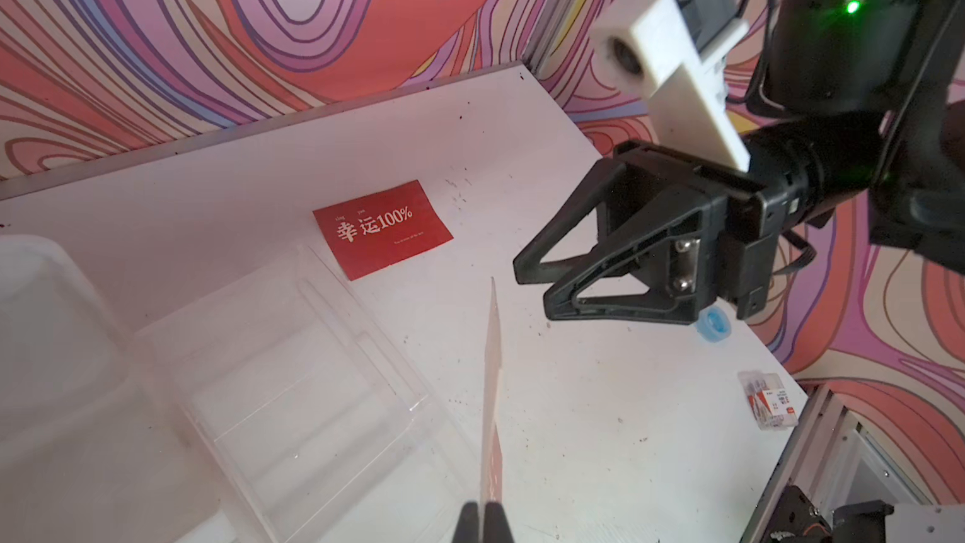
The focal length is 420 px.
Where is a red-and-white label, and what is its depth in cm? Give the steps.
Location: (386, 226)
Edges: (330, 247), (431, 206)
Size in pixels = sqrt((431 - 330)^2 + (247 - 206)^2) = 109 px
Actual size ≈ 13.9 cm
Depth = focal length * actual size / size in pixels = 420 * 13.9 / 109 = 53.6 cm
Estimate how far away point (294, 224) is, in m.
0.48
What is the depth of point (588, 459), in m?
0.48
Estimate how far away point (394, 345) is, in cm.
45.5
